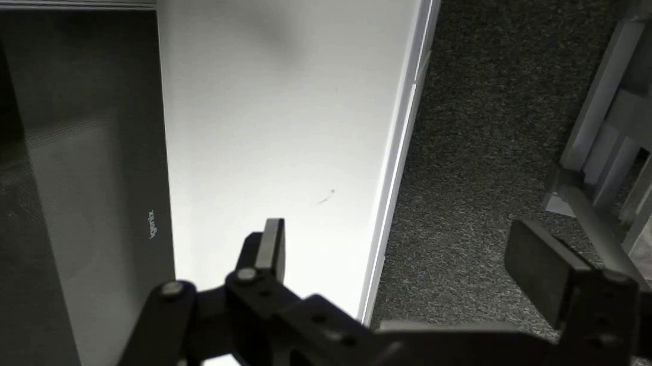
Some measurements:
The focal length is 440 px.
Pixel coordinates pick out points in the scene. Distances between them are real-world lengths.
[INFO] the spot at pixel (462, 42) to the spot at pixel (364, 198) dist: 0.869 m
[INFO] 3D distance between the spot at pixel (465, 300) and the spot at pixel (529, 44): 0.751 m
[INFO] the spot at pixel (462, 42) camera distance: 1.071 m
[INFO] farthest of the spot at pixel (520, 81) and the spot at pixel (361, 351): the spot at pixel (520, 81)
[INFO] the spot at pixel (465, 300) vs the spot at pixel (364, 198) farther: the spot at pixel (465, 300)
